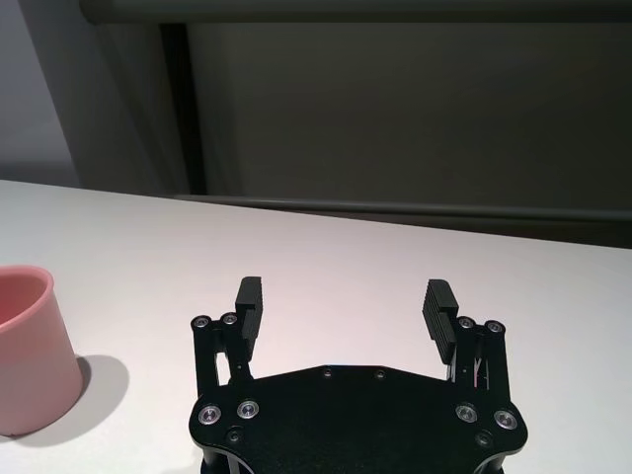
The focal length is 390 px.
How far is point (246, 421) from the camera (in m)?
0.100
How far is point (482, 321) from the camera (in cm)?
30.9
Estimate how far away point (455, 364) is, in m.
0.131
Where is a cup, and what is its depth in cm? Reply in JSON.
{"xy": [30, 355], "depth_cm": 20.4}
